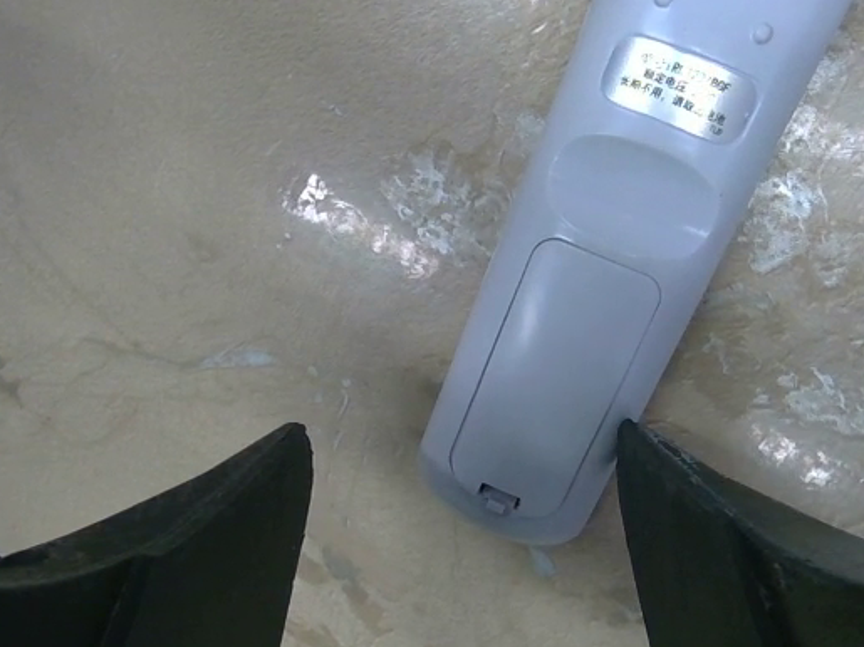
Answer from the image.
To get the white remote control centred in the shot as soon as possible, should the camera turn right or left?
1: right
2: left
Answer: 1
Viewed in portrait after a clockwise quarter-turn, does the white remote control lie toward the bottom or top?
1: top
2: bottom
Answer: 2
